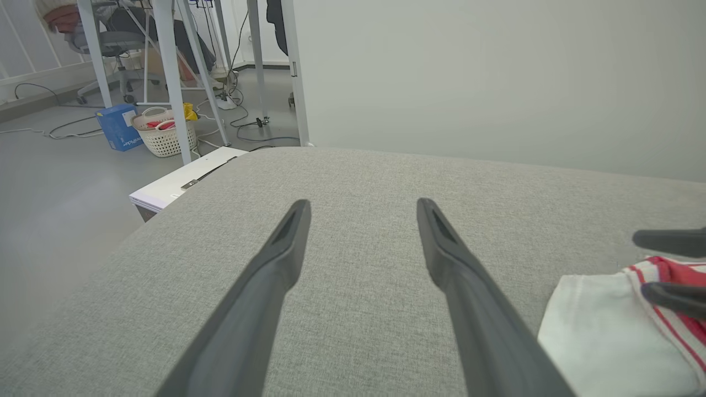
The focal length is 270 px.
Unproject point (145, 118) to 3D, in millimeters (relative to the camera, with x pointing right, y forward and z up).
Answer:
(-1023, 1295, 354)

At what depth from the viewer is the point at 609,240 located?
0.831 ft

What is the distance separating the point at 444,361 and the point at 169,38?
110.3cm

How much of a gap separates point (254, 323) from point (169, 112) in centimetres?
164.4

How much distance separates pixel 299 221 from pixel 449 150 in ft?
2.039

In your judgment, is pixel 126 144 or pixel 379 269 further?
pixel 126 144

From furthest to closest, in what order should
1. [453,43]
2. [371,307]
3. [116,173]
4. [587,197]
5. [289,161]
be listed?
[116,173], [453,43], [289,161], [587,197], [371,307]

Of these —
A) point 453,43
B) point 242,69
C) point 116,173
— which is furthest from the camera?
point 242,69

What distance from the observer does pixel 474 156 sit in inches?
25.07

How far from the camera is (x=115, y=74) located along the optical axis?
2084 millimetres

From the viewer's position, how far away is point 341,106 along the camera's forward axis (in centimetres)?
67.2

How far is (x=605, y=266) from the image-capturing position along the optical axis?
22.9 cm

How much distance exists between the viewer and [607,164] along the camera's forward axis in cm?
56.3

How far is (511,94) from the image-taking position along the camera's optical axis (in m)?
0.547

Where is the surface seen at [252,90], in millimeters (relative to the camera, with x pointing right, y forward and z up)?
(-834, 2220, 830)

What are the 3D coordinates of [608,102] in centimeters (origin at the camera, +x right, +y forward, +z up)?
(49.6, 50.4, 17.0)

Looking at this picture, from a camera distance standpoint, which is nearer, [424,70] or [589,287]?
[589,287]

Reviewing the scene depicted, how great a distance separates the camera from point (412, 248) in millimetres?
254

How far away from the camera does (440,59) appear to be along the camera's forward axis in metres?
0.549

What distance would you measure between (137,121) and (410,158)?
145.8cm

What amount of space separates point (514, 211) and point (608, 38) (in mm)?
431

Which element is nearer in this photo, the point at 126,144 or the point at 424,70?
the point at 424,70

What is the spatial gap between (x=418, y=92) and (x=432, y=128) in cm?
9.1
